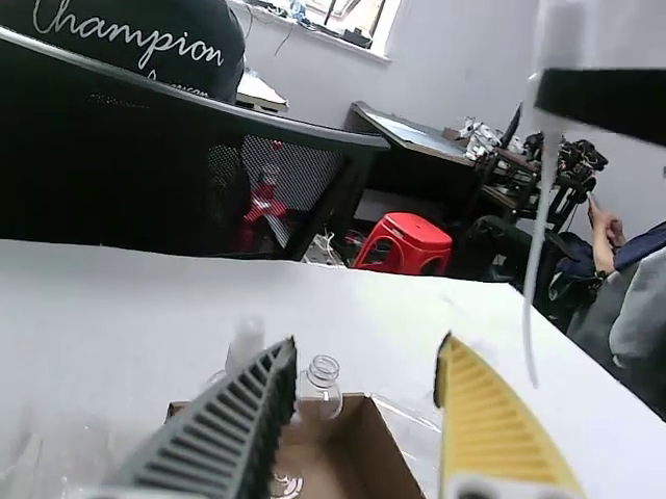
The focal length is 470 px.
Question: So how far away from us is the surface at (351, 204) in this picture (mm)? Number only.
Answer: 2551

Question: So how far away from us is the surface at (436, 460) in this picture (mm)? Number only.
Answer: 416

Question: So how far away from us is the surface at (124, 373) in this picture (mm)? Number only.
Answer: 383

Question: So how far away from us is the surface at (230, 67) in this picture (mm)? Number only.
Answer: 938

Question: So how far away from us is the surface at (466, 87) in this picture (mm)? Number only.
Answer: 2857

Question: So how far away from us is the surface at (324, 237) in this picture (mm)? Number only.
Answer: 2611

